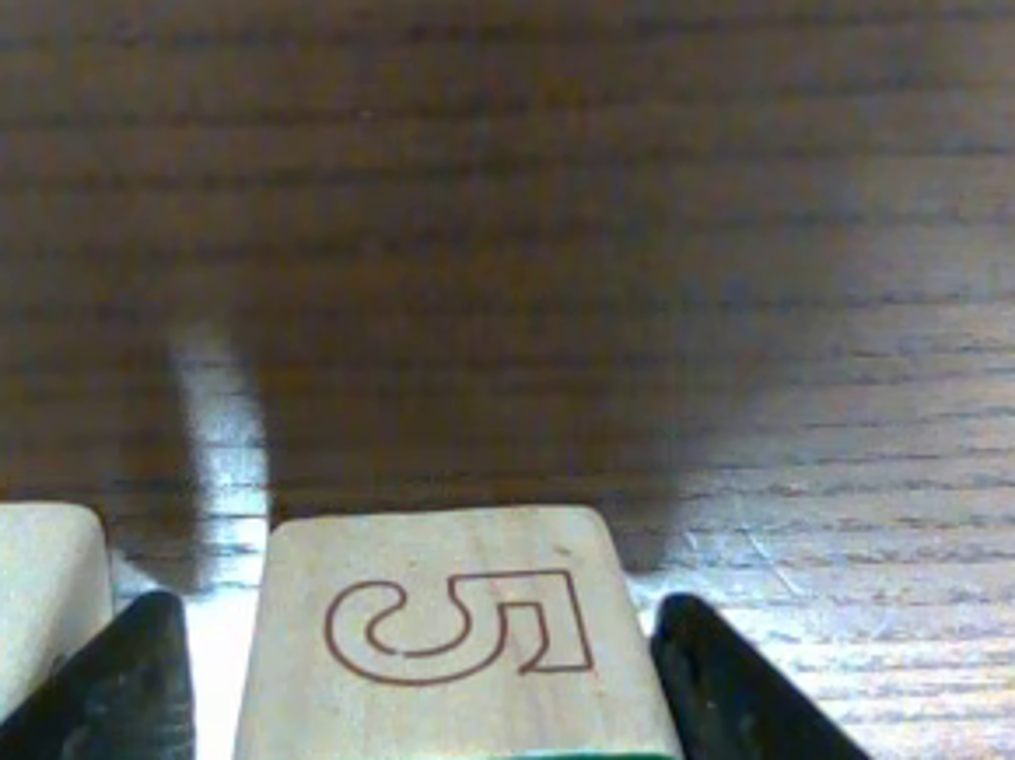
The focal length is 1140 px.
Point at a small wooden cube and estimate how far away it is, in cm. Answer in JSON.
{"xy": [456, 744], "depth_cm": 7.4}
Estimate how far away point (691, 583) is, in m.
0.104
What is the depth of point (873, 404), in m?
0.099
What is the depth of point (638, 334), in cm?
9.6
